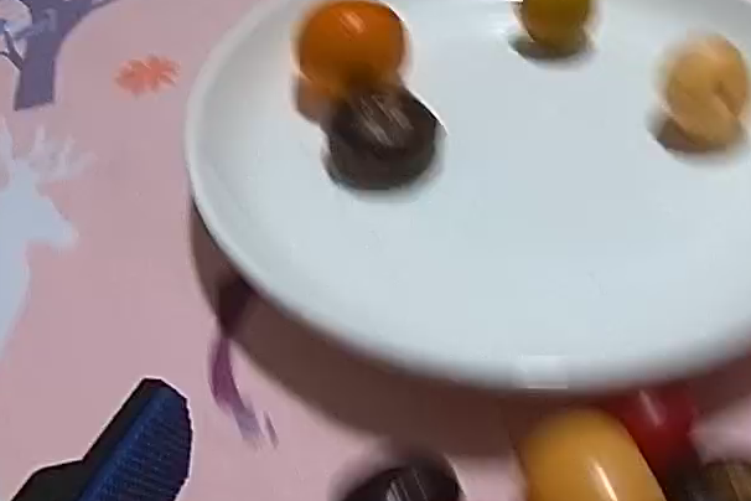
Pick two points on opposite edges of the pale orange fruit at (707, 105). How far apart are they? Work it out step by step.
Physical size ≈ 4.7 cm
Endpoints: (707, 36), (707, 151)
Size in the image = 151 - 36 = 115 px
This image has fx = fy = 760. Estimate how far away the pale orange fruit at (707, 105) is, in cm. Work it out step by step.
Depth = focal length × physical size / size in the image = 760 × 4.7 / 115 = 31.1 cm
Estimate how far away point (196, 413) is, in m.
0.22
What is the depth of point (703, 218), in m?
0.27
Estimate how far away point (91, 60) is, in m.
0.36
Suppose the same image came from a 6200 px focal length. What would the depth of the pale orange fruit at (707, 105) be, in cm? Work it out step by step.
Depth = focal length × physical size / size in the image = 6200 × 4.7 / 115 = 253.4 cm
